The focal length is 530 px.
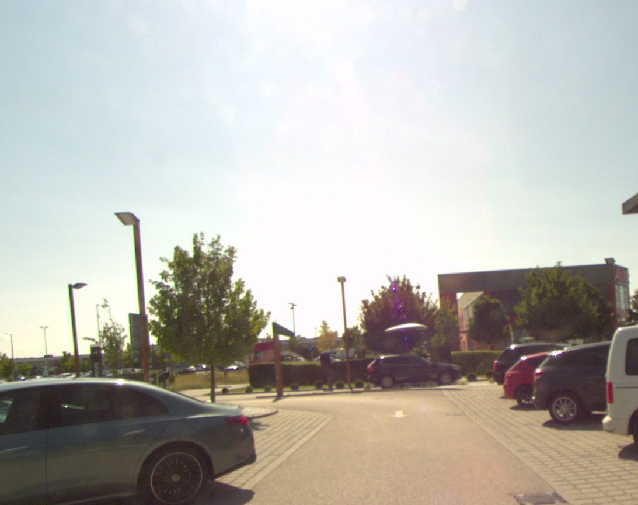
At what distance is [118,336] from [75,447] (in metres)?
33.0

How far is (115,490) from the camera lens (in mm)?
5355

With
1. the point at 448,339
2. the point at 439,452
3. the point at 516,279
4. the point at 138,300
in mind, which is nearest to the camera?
the point at 439,452

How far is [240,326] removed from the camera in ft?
49.7

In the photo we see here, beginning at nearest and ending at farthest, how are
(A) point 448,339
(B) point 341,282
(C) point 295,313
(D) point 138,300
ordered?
(D) point 138,300, (B) point 341,282, (C) point 295,313, (A) point 448,339

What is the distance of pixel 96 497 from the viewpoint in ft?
17.2

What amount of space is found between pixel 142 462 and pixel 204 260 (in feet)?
36.0

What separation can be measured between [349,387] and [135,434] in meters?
23.4

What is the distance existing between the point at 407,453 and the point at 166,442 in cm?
452

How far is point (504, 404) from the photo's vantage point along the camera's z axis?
1508 cm

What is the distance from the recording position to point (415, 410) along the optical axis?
49.8ft

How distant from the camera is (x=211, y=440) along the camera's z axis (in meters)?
6.04

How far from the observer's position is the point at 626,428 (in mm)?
6211

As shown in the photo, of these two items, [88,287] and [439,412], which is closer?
[439,412]

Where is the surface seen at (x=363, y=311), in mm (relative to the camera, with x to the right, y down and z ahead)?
(2884, 3704, 33682)

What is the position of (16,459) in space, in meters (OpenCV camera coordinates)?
(-2.68, 1.88, 5.05)

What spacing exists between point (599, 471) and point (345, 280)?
22.8 m

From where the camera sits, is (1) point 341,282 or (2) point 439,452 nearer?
(2) point 439,452

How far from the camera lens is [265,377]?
33599 mm

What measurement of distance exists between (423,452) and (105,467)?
206 inches

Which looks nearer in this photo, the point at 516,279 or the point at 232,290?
the point at 232,290

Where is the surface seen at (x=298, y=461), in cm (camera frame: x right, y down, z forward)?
(-35, 348, 862)

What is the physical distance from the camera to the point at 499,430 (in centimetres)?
1041
